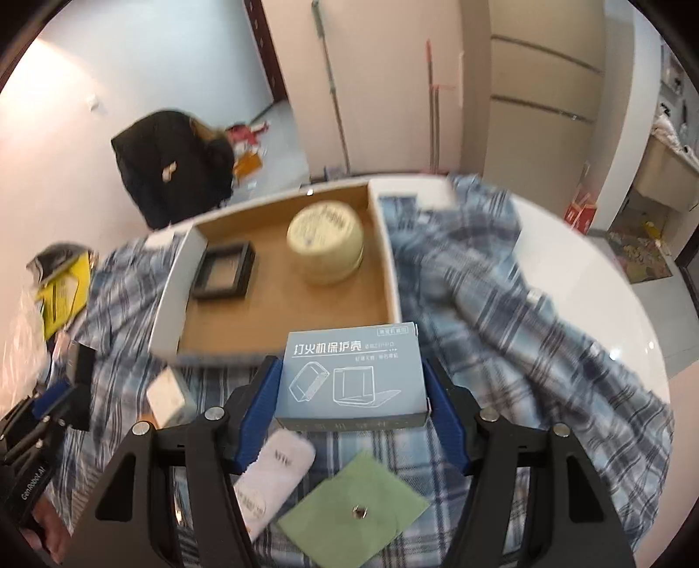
Q1. the white adapter near <168, 396> or the small black frame box near <225, 271> nearer to camera
Return JSON.
A1. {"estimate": "white adapter"}

Q2. what depth is the green pouch near <354, 511> at
Report lengths in inches. Return JSON.
A2. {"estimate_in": 6}

Q3. Tell me the distance from the viewpoint to point <290, 303>. Report lengths in inches. Return JSON.
A3. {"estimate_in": 10}

Q4. Camera-to-round cream tin near <325, 240> range? Report lengths in inches. Return JSON.
A4. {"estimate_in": 9}

Q5. I'd like the distance from the camera to the light blue box near <351, 376>. Report lengths in inches. Return JSON.
A5. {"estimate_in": 4}

Q6. Which of the white AUX remote near <273, 476> and point <492, 230> is the camera farther from? Return JSON.
A6. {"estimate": "point <492, 230>"}

Q7. Compare point <269, 120> with point <322, 107>: which one is closer to the camera? Return JSON.
A7. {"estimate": "point <322, 107>"}

